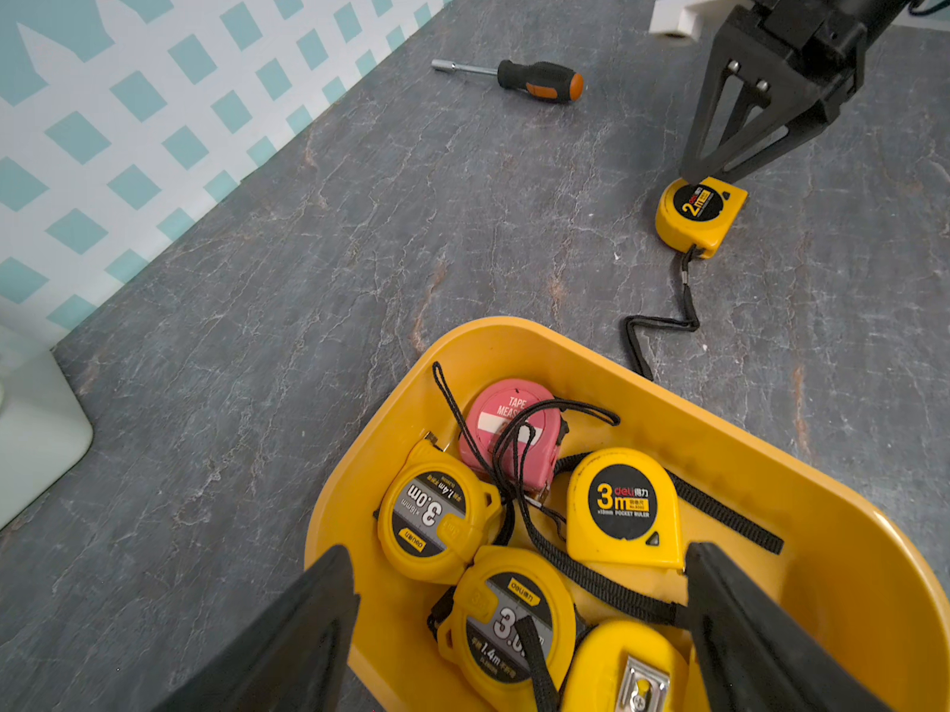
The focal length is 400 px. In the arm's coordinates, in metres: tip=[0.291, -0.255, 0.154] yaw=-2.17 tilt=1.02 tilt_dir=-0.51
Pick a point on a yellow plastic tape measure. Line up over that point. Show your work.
Yellow plastic tape measure: at (510, 589)
Where the gripper would land: (550, 584)
Error right in the image ≈ -0.018 m
Error up in the image ≈ -0.002 m
Image right, in the arm's axes = (cos(yaw), sin(yaw)) = (cos(-2.17), sin(-2.17)) = (-0.564, -0.826)
Image up, in the arm's axes = (-sin(yaw), cos(yaw)) = (0.826, -0.564)
Move = error right * image right + error up * image up = -0.018 * (-0.564, -0.826) + (-0.002) * (0.826, -0.564) = (0.008, 0.016) m
Goal = tip + move = (0.291, -0.255) + (0.008, 0.016) = (0.299, -0.239) m
Length of the move = sqrt(0.008^2 + 0.016^2) = 0.018 m
Already lined up (within 0.02 m)? 0.018 < 0.02, so yes
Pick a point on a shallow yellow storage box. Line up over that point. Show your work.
Shallow yellow storage box: at (851, 579)
Where the gripper would land: (550, 584)
Error right in the image ≈ 0.130 m
Error up in the image ≈ -0.001 m
Image right, in the arm's axes = (cos(yaw), sin(yaw)) = (cos(-2.17), sin(-2.17)) = (-0.564, -0.826)
Image up, in the arm's axes = (-sin(yaw), cos(yaw)) = (0.826, -0.564)
Move = error right * image right + error up * image up = 0.130 * (-0.564, -0.826) + (-0.001) * (0.826, -0.564) = (-0.074, -0.107) m
Goal = tip + move = (0.291, -0.255) + (-0.074, -0.107) = (0.217, -0.362) m
Length of the move = sqrt((-0.074)^2 + (-0.107)^2) = 0.130 m
Already lined up (within 0.02 m)? 0.130 >= 0.02, so no
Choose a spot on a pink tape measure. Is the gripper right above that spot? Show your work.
Pink tape measure: at (514, 393)
Where the gripper would land: (550, 584)
Error right in the image ≈ -0.017 m
Error up in the image ≈ 0.095 m
Image right, in the arm's axes = (cos(yaw), sin(yaw)) = (cos(-2.17), sin(-2.17)) = (-0.564, -0.826)
Image up, in the arm's axes = (-sin(yaw), cos(yaw)) = (0.826, -0.564)
Move = error right * image right + error up * image up = -0.017 * (-0.564, -0.826) + 0.095 * (0.826, -0.564) = (0.088, -0.040) m
Goal = tip + move = (0.291, -0.255) + (0.088, -0.040) = (0.379, -0.295) m
Length of the move = sqrt(0.088^2 + (-0.040)^2) = 0.097 m
Lined up (within 0.02 m)? 0.097 >= 0.02, so no
